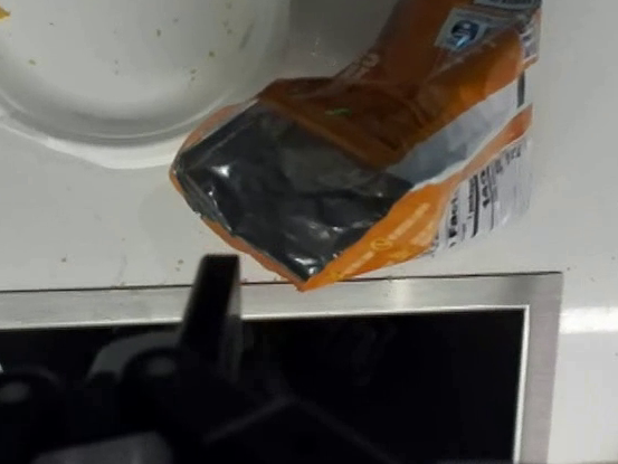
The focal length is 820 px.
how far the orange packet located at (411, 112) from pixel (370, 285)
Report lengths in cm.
15.8cm
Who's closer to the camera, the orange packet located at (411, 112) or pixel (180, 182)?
The orange packet located at (411, 112)
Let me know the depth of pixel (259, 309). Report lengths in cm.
38.1cm
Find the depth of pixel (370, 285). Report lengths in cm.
38.4cm
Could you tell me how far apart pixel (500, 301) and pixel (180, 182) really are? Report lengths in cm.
17.7cm
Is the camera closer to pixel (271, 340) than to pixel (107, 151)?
No
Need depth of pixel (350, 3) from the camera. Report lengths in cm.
34.5cm
